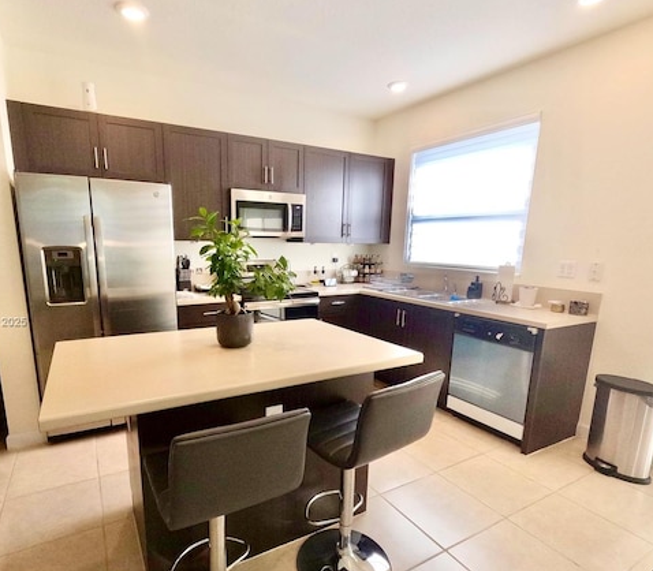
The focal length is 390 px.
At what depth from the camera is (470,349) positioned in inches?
120

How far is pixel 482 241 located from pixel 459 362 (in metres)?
1.17

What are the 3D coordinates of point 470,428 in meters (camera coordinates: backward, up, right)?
(-3.02, -1.12, 1.10)

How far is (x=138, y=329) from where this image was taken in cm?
275

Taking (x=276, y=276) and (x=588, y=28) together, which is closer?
(x=276, y=276)

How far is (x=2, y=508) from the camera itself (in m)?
1.81

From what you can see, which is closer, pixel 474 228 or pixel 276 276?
pixel 276 276

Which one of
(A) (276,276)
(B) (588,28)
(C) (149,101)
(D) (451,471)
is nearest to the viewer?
(A) (276,276)

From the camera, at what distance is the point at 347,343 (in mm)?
1784

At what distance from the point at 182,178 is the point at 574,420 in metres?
3.53

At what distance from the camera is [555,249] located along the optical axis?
123 inches

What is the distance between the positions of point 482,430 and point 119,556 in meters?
2.52

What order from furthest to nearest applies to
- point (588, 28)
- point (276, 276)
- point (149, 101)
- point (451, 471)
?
point (149, 101)
point (588, 28)
point (451, 471)
point (276, 276)

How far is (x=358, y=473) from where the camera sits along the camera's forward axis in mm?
1876

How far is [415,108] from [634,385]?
311 cm

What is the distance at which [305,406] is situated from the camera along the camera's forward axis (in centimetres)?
169

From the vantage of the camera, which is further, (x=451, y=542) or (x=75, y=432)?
(x=75, y=432)

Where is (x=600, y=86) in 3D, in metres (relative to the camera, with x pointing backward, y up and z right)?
(-2.91, 1.29, 1.79)

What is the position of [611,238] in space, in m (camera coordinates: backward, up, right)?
(-2.83, 0.29, 1.88)

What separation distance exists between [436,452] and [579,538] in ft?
2.90

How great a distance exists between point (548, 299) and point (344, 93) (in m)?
2.56

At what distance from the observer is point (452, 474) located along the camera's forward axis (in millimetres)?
2365

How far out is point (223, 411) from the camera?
146 cm
